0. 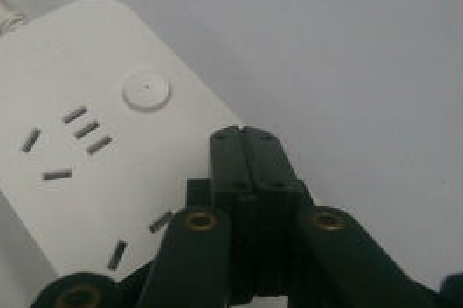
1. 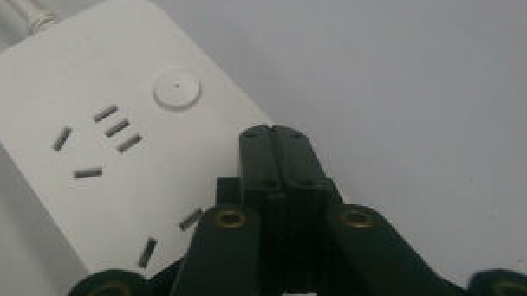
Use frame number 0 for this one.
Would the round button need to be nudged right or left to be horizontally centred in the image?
right
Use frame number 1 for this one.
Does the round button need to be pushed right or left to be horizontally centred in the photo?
right
